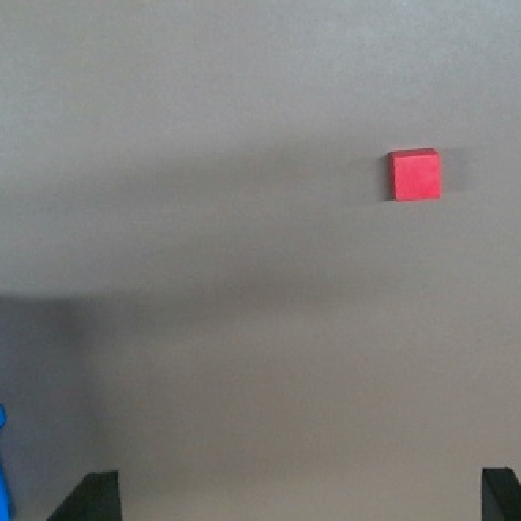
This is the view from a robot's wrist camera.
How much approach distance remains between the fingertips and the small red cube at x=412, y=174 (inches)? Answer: 12.5 in more.
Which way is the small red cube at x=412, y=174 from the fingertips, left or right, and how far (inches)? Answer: 2.7 in to the right.
